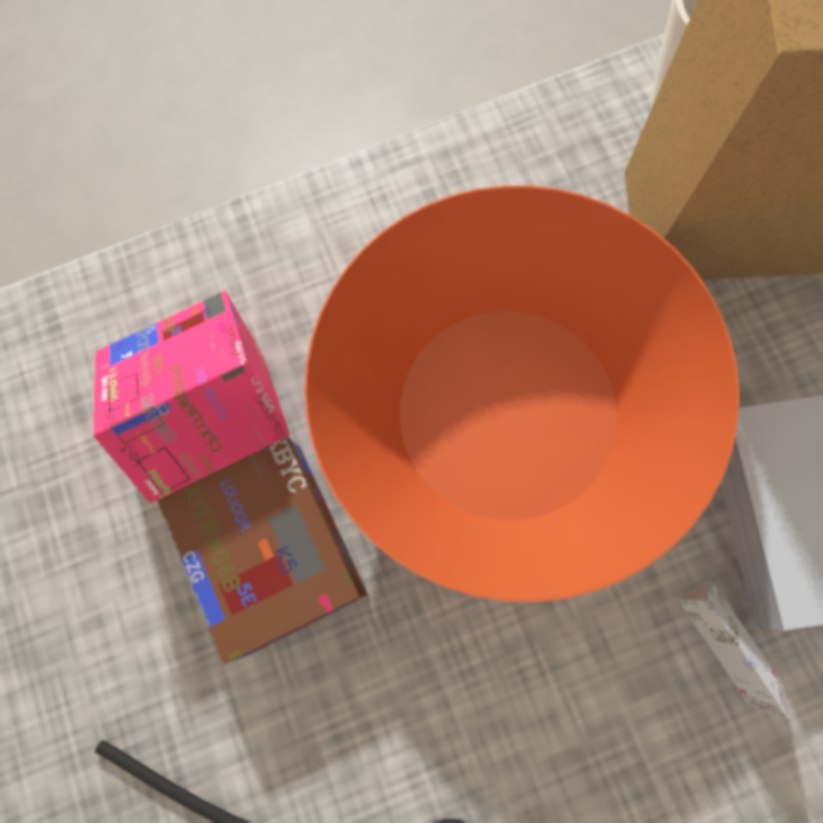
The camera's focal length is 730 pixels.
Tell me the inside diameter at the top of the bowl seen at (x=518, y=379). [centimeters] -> 19.7
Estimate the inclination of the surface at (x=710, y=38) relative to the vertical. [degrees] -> 0
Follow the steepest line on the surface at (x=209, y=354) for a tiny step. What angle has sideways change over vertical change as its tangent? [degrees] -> 53
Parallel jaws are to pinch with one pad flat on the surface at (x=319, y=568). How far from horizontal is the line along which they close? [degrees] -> 90
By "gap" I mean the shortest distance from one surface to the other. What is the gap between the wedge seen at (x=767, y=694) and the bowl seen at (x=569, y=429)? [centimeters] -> 4.0
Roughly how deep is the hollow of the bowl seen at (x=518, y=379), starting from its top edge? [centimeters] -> 6.6
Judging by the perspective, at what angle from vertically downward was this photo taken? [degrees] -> 14
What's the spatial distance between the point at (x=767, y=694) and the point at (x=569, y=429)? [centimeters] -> 15.5
